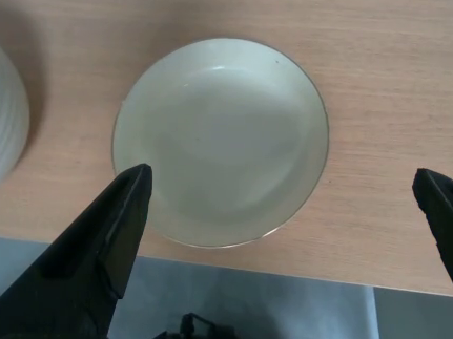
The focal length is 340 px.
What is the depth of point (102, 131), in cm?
27.5
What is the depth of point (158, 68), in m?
0.26
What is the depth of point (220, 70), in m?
0.27
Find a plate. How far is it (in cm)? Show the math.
Position in the image: (223, 117)
Endpoints: (168, 54), (277, 227)
Size in the image = sqrt((277 - 168)^2 + (227 - 54)^2) = 204 px
Real size ≈ 15.3 cm
Depth = focal length * real size / size in the image = 340 * 15.3 / 204 = 25.5 cm
